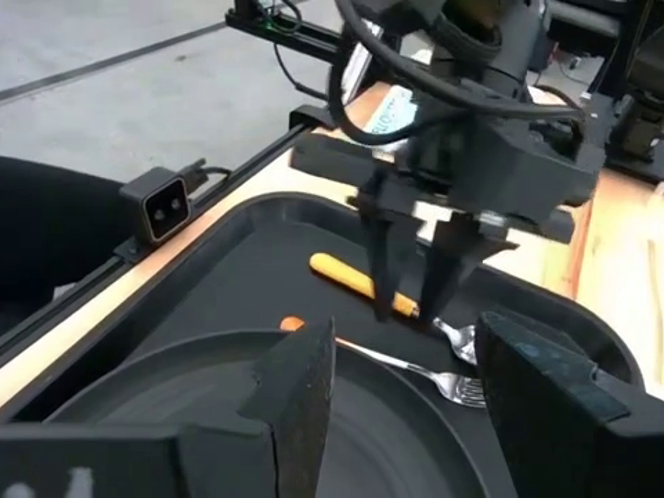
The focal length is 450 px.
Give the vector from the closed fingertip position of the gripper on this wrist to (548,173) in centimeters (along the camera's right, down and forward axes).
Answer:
(8.2, -5.5, 9.4)

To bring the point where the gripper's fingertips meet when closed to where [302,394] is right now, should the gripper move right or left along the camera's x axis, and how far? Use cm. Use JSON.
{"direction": "left", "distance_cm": 2.4}

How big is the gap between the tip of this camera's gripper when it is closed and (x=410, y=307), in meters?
0.251

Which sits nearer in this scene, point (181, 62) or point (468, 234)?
point (468, 234)

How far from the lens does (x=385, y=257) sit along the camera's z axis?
0.261 m

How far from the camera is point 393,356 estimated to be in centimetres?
32.6

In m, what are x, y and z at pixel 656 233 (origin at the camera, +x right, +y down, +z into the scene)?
(0.365, -0.018, 0.473)

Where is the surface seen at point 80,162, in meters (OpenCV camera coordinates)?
(-0.983, -0.340, 1.846)

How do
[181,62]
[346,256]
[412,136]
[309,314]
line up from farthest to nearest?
[181,62] > [346,256] > [309,314] > [412,136]

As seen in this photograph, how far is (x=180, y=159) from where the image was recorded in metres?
1.923

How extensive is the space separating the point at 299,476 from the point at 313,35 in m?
0.748

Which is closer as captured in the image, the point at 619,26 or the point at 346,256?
the point at 346,256

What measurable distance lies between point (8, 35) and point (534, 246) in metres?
3.056

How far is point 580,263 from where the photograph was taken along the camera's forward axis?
0.423 m

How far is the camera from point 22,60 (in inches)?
93.21

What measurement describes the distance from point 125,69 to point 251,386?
2744mm

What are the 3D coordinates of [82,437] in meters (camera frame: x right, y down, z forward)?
(-0.019, 0.015, 0.036)

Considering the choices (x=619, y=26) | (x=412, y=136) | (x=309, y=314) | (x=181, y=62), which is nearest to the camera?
(x=412, y=136)

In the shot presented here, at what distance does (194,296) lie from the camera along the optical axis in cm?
34.5

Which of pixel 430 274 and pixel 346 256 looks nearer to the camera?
pixel 430 274

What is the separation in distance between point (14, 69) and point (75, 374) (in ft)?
8.583

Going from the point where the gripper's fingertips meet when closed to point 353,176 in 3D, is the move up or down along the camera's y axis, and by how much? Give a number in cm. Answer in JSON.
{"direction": "up", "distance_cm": 5.7}

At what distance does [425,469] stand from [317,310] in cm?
14.2

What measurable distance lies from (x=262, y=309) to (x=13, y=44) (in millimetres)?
2868

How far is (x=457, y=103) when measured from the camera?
196mm

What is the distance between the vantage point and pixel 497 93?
0.235 metres

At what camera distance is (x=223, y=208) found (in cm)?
42.4
